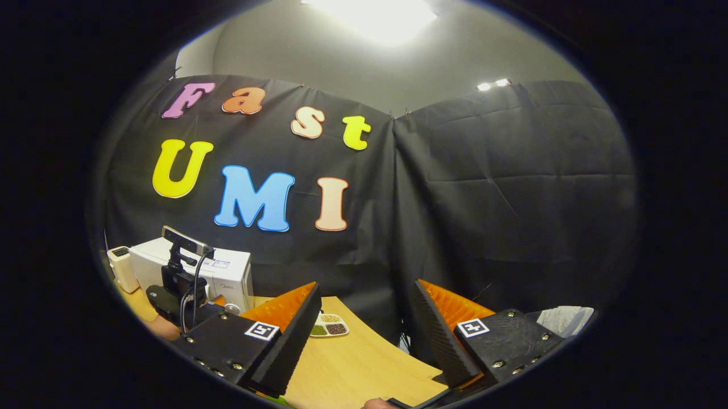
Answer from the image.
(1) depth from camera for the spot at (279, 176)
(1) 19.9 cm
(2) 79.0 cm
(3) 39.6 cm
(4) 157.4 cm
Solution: (2)
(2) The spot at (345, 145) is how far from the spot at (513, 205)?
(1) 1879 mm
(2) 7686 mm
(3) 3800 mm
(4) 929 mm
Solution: (4)
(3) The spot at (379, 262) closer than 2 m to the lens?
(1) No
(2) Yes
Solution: (2)
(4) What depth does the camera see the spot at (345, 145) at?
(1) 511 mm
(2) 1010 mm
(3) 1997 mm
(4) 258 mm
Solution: (2)
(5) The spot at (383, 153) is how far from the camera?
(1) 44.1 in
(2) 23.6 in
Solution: (1)
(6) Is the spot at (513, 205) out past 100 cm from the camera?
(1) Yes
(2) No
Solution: (2)
